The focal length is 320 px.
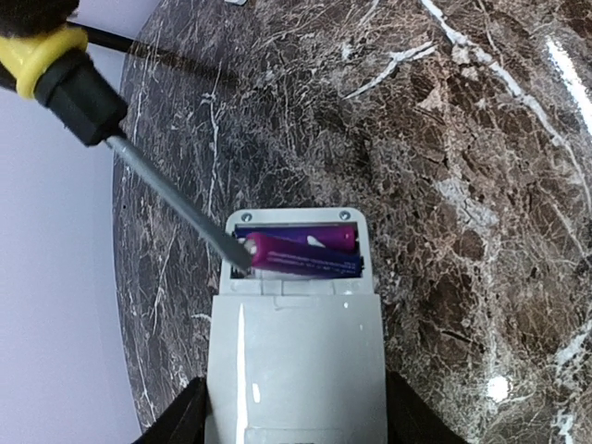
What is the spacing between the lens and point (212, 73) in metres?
0.328

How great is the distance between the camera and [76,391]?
43.5 cm

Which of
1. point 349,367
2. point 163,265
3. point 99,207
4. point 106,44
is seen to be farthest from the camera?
point 106,44

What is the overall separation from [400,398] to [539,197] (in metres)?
0.118

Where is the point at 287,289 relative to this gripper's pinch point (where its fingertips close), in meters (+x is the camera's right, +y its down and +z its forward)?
(-0.003, -0.033, 0.009)

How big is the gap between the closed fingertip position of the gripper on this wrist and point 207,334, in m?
0.234

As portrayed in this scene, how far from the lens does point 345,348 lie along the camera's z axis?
8.9cm

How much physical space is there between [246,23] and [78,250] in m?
0.499

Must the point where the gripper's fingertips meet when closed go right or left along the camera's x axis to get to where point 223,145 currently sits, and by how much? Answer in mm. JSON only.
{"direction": "left", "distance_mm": 66}

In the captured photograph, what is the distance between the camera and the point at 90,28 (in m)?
0.594

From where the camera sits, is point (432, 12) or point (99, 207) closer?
point (432, 12)

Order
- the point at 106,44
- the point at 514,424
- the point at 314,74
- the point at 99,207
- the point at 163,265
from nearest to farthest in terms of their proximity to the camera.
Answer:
1. the point at 514,424
2. the point at 314,74
3. the point at 163,265
4. the point at 99,207
5. the point at 106,44

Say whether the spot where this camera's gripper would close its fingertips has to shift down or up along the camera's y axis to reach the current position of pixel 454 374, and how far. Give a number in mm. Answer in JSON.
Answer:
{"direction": "down", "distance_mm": 29}

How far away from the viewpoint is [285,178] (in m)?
0.239

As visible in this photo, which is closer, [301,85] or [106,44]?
[301,85]

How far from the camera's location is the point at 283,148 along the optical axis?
24.2cm

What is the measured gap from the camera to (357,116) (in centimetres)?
19.7

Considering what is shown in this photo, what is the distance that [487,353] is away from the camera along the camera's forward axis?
133 millimetres

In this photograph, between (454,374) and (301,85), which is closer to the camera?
(454,374)

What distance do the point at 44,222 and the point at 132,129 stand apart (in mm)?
248

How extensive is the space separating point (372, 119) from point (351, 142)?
2.1 cm

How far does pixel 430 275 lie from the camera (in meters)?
0.160

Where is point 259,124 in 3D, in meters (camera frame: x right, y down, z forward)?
(-0.025, -0.085, 0.264)

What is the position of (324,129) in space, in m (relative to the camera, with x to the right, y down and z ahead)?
(0.025, -0.066, 0.215)

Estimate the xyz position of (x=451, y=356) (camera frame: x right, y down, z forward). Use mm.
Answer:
(89, 72, 147)

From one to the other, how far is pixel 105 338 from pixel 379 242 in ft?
1.827

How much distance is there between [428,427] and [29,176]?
691 mm
